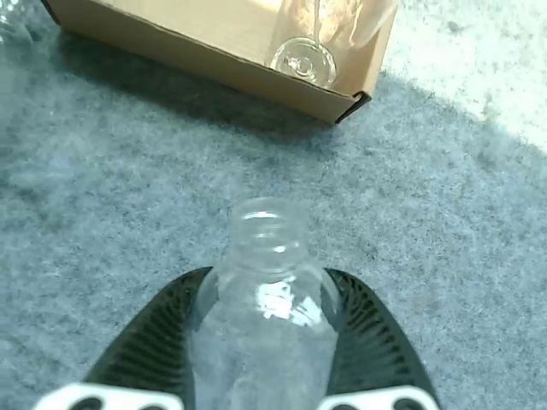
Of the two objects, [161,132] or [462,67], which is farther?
[462,67]

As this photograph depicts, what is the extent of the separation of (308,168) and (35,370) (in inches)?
6.28

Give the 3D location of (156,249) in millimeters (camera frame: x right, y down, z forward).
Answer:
(-61, 22, 187)

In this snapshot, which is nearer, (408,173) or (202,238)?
(202,238)

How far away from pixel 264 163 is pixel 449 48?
13.5 cm

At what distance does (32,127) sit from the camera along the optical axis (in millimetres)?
183

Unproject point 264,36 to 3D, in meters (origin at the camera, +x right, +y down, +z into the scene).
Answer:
(-0.010, -0.092, 0.210)

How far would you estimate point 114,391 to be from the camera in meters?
0.071

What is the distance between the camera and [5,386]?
6.63 inches

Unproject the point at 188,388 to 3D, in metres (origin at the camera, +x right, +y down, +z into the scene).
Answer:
(-0.020, 0.039, 0.083)

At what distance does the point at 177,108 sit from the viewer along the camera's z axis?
197 millimetres

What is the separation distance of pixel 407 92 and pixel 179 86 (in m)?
0.128

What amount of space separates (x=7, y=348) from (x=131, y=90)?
13.2 cm

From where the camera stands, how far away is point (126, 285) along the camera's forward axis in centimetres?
18.3

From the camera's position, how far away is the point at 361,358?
87 mm

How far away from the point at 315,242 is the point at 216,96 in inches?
3.65

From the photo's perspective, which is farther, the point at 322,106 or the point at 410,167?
the point at 410,167

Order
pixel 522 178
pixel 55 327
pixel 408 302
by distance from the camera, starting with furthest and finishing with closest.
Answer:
1. pixel 522 178
2. pixel 408 302
3. pixel 55 327

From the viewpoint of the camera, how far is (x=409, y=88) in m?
0.224

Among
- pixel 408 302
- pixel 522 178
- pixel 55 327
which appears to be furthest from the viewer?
pixel 522 178

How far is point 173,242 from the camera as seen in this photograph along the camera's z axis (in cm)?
18.9

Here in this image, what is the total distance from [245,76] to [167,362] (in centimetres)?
13.7

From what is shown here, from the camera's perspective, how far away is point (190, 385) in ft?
0.273
